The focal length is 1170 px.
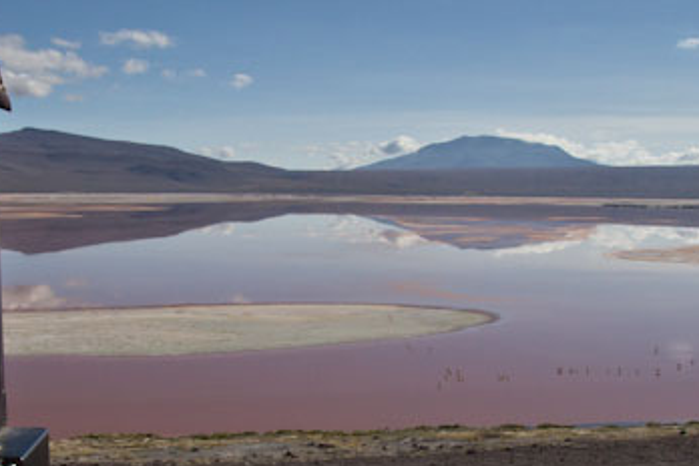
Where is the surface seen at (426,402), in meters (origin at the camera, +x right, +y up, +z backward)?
(0.85, -1.88, -12.82)

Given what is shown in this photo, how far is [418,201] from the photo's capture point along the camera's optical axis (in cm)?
7288

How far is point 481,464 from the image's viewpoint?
7.60 metres

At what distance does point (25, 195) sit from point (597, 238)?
44.6m

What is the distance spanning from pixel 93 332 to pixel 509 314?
22.9ft

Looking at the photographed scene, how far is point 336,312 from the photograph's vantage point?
65.7ft

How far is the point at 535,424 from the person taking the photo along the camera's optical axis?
10985 millimetres

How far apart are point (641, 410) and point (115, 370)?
6.40 m

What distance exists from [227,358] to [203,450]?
6856 mm

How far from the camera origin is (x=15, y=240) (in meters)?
35.9

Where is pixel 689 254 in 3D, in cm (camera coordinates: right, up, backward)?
(917, -59, -3174)

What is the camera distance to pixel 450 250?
33.6 meters

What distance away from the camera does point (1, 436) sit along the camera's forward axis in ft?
10.3

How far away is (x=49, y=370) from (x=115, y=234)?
25866mm

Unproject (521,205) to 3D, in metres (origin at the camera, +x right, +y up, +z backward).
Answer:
(9.57, 1.47, -65.66)

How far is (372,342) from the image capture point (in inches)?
668

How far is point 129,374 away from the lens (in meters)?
14.3
